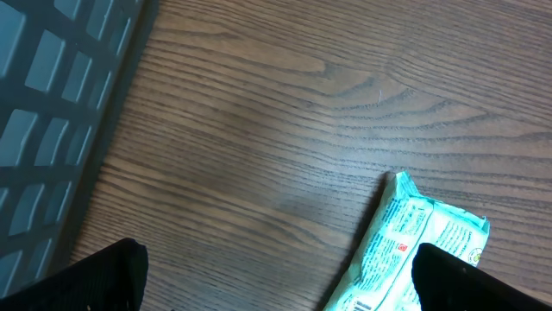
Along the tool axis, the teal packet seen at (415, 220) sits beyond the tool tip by 8 centimeters.
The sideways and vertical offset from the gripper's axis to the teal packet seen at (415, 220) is 9 centimeters to the right and 5 centimeters down.
